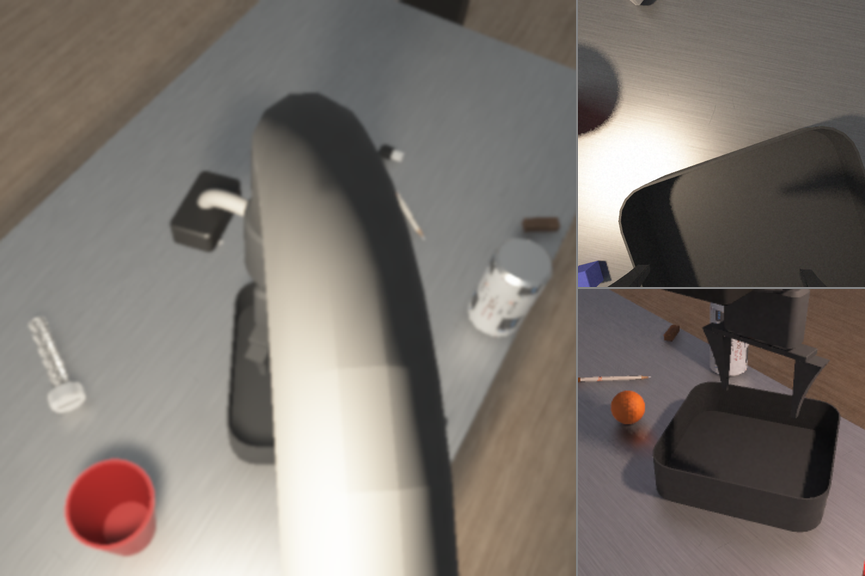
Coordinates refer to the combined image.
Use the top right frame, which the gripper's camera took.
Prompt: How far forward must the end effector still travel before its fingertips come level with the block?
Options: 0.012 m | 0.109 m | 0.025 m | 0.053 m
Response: 0.109 m

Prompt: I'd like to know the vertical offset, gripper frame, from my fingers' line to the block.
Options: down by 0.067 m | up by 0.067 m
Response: down by 0.067 m

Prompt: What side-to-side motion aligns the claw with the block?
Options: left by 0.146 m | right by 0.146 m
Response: left by 0.146 m

